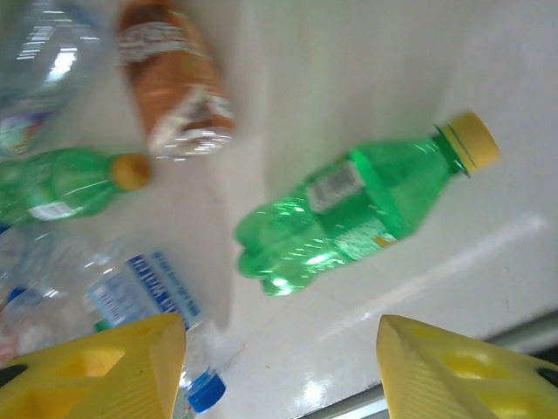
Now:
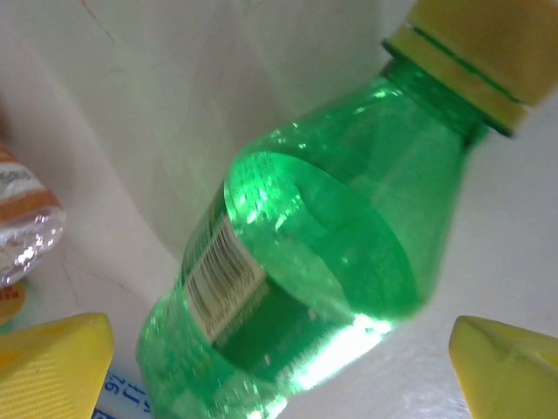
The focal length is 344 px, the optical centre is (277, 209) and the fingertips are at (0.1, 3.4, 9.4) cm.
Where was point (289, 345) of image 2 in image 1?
[354, 220]
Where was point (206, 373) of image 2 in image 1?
[304, 227]
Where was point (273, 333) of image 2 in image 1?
[349, 213]
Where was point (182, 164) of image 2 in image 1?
[308, 145]
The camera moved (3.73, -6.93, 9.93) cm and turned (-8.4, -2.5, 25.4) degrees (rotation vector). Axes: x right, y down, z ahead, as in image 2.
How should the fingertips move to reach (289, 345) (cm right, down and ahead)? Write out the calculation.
Match in image 1: (354, 220)
Lens distortion: small
Corrected for the turn = (354, 220) rotated by (8.4, 2.5, -25.4) degrees = (357, 132)
Parallax in y = 132 - 345 = -213 px
Pixels from centre = 132 - 209 = -77 px
Depth = (focal length · move down - pixels from centre · move ahead) / parallax = (344 · (-6.93) - (-77) · 9.93) / (-213) = (-2383.92 - (-764.61)) / (-213) = -1619.31 / (-213) = 7.6 cm
Right of the camera = (x - centre x) · depth / focal length = (289 - 277) · 7.6 / 344 = 0.3 cm
Down from the camera = (y - centre y) · depth / focal length = (345 - 209) · 7.6 / 344 = 3.0 cm
From the fingertips = (right, down, depth) - fingertips = (0.3, 3.0, 7.6) - (0.1, 3.4, 9.4) = (0.2, -0.4, -1.8) cm
Between the fingers? maybe
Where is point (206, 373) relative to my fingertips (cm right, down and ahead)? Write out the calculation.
Match in image 1: (304, 227)
Lens distortion: small
Corrected for the turn = (304, 227) rotated by (8.4, 2.5, -25.4) degrees = (313, 161)
Parallax in y = 161 - 373 = -212 px
Pixels from centre = 161 - 209 = -48 px
Depth = (focal length · move down - pixels from centre · move ahead) / parallax = (344 · (-6.93) - (-48) · 9.93) / (-212) = (-2383.92 - (-476.64)) / (-212) = -1907.28 / (-212) = 9.0 cm
Right of the camera = (x - centre x) · depth / focal length = (206 - 277) · 9.0 / 344 = -1.9 cm
Down from the camera = (y - centre y) · depth / focal length = (373 - 209) · 9.0 / 344 = 4.3 cm
From the fingertips = (right, down, depth) - fingertips = (-1.9, 4.3, 9.0) - (0.1, 3.4, 9.4) = (-2.0, 0.9, -0.4) cm
Between the fingers? yes
